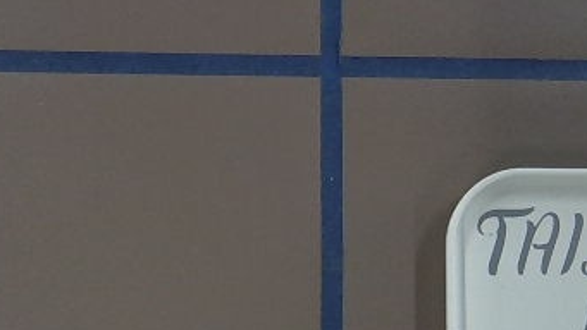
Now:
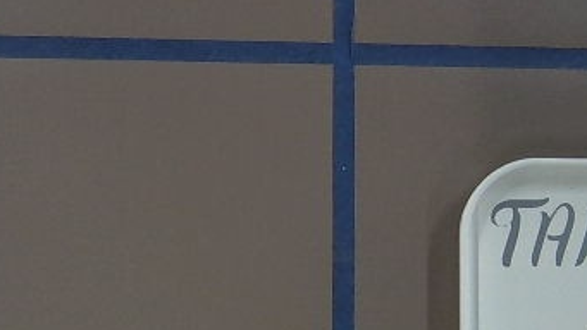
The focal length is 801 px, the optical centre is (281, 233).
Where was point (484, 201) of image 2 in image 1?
[470, 211]
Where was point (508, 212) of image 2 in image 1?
[494, 221]
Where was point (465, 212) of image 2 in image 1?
[451, 222]
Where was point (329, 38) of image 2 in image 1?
[317, 51]
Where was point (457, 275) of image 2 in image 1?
[444, 284]
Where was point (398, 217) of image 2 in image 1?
[386, 227]
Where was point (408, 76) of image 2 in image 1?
[395, 88]
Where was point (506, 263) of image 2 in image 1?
[493, 272]
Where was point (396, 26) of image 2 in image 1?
[383, 39]
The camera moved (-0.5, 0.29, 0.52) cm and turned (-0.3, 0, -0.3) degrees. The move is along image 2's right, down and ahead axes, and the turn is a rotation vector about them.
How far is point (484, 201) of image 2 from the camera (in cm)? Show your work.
Match in image 1: (470, 211)
Lens distortion: small
With the camera's turn undone = (470, 211) rotated by (0.3, 0, 0.3) degrees = (470, 208)
Parallax in x = 470 - 484 = -14 px
Pixels from centre = 470 - 281 = 189 px
Depth = (focal length · move right - pixels from centre · move ahead) / parallax = (801 · (-0.5) - 189 · 0.52) / (-14) = (-400.5 - 98.28) / (-14) = -498.78 / (-14) = 35.6 cm
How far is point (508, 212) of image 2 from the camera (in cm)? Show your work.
Match in image 1: (494, 221)
Lens distortion: small
With the camera's turn undone = (494, 221) rotated by (0.3, 0, 0.3) degrees = (494, 218)
Parallax in x = 494 - 508 = -14 px
Pixels from centre = 494 - 281 = 213 px
Depth = (focal length · move right - pixels from centre · move ahead) / parallax = (801 · (-0.5) - 213 · 0.52) / (-14) = (-400.5 - 110.76) / (-14) = -511.26 / (-14) = 36.5 cm
